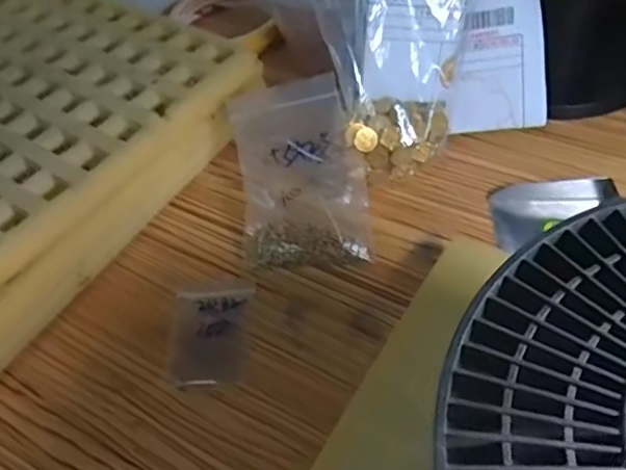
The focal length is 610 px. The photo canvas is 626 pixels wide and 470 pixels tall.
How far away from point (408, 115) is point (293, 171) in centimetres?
6.8

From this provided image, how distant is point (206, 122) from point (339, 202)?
99 mm

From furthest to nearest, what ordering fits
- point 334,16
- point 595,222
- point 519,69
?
point 519,69 > point 334,16 > point 595,222

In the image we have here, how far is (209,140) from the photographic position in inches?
14.72

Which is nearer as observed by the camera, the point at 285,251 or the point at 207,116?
the point at 285,251

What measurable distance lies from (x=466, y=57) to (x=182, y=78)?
6.51 inches

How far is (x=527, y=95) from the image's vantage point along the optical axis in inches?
13.69

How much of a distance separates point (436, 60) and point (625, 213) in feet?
0.668

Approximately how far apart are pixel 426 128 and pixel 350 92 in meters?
0.045

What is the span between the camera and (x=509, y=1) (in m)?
0.331

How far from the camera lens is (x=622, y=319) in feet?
0.415

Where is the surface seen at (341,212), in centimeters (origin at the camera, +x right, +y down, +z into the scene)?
(1.5, -1.2, 32.2)

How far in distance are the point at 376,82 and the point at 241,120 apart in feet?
0.260

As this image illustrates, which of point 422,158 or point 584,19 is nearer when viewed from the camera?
point 422,158

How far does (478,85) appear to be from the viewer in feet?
1.136

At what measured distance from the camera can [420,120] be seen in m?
0.325

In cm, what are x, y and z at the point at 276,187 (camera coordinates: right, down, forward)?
(-2.1, -2.6, 34.0)

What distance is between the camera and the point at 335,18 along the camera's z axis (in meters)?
0.312

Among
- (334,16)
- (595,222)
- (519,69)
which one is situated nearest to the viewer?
(595,222)

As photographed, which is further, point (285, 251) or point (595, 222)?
point (285, 251)

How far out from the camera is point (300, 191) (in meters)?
0.330

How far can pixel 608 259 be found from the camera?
135 mm

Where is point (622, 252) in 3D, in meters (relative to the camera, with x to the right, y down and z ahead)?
(0.069, 0.004, 0.136)
